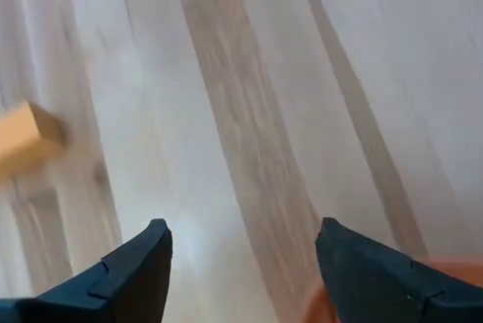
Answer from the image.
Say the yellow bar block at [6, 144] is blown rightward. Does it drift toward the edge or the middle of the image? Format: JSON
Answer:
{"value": "the middle"}
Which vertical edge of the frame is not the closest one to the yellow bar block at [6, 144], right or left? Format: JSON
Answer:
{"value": "right"}
